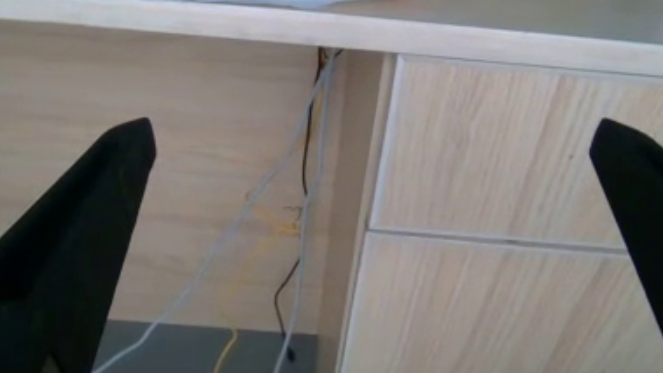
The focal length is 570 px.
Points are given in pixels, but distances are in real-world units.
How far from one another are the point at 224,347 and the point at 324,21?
0.946 metres

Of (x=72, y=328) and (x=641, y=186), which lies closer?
(x=72, y=328)

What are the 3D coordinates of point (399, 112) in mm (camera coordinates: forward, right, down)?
(322, 39, -42)

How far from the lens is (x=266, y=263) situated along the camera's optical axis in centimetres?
103.6

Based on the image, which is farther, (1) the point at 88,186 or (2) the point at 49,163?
(2) the point at 49,163

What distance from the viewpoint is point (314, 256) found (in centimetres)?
101.4

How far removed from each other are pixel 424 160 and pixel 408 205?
0.127 feet

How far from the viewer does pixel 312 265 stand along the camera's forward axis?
1.027m

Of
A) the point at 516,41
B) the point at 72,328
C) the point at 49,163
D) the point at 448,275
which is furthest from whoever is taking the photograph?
the point at 49,163

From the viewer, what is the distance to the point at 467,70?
29.8cm

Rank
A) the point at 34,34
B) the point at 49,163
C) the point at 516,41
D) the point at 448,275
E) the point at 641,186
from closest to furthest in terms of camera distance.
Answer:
1. the point at 641,186
2. the point at 516,41
3. the point at 448,275
4. the point at 34,34
5. the point at 49,163

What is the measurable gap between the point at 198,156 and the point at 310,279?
0.316 m

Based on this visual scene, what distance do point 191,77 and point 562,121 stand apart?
591 millimetres

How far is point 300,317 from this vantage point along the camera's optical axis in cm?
111.5

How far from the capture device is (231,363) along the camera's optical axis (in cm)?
110.8

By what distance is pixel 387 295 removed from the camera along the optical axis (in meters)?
0.432

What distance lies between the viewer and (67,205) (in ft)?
0.314

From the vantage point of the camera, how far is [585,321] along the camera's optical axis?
443 millimetres

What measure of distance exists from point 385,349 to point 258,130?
0.459m

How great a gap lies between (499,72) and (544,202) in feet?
0.347

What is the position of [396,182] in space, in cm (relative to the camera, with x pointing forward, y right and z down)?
(35.9, 4.1, -0.2)

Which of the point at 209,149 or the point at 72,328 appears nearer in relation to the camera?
the point at 72,328

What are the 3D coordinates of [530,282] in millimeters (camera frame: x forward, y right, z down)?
(417, 145, 70)
